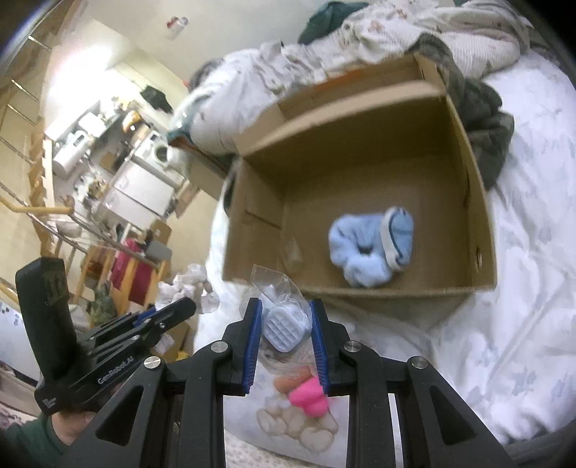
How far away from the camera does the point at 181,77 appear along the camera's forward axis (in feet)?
4.125

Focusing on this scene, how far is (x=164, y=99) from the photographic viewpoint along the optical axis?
2379 mm

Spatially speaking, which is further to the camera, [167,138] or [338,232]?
[167,138]

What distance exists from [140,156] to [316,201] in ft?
9.470

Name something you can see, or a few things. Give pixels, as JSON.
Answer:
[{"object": "clear plastic packet", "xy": [284, 317]}]

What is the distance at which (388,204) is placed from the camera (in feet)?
0.850

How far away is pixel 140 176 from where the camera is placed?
2.207 meters

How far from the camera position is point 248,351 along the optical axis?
0.080 m

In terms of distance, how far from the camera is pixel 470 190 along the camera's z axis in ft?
0.491

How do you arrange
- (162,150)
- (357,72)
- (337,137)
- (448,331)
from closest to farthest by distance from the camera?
1. (448,331)
2. (337,137)
3. (357,72)
4. (162,150)

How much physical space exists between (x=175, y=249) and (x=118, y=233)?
2.849 ft

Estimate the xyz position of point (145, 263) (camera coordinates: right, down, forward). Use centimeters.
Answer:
(-102.7, 9.9, 138.5)

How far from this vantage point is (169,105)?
2477 mm

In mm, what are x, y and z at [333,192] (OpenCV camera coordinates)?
(69, -85, 316)

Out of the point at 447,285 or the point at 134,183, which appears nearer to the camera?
the point at 447,285

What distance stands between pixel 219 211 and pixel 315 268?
360 mm

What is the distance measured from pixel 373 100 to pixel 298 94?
0.210 metres

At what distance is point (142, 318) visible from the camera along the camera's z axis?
16.3 centimetres
